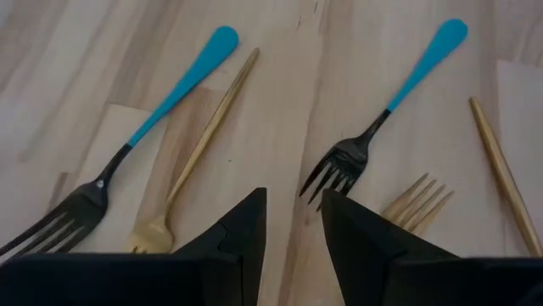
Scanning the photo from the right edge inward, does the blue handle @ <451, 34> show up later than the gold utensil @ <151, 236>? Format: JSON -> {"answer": "no"}
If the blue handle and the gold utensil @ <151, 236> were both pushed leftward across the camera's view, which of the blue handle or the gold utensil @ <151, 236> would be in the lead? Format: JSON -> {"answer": "the gold utensil"}
